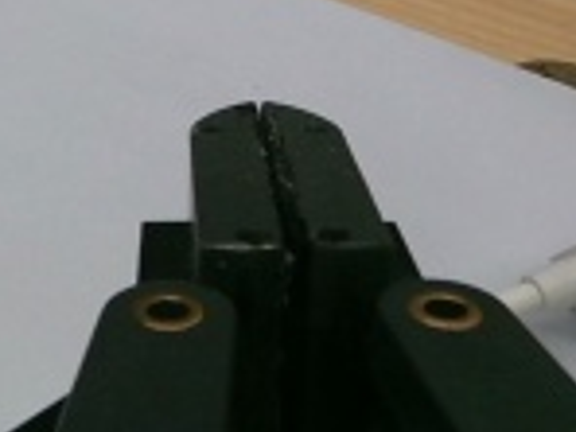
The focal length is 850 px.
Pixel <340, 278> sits 6.8cm from the camera.
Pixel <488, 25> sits 34.5cm from the camera.
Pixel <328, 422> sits 7.2cm from the camera.
